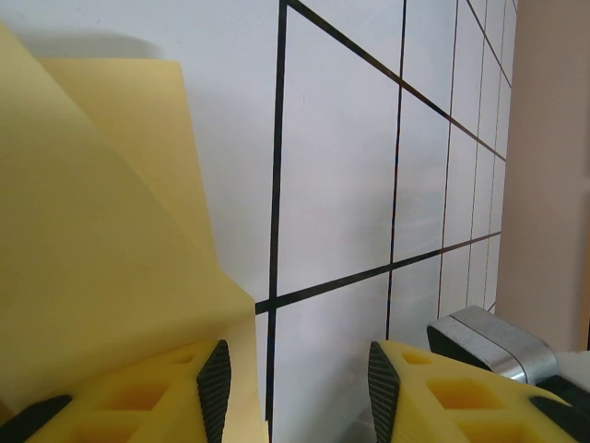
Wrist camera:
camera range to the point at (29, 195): 6.2 cm
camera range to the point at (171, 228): 8.4 cm
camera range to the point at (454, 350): 13.1 cm
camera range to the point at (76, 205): 6.8 cm
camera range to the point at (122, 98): 7.7 cm
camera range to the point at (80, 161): 6.8 cm
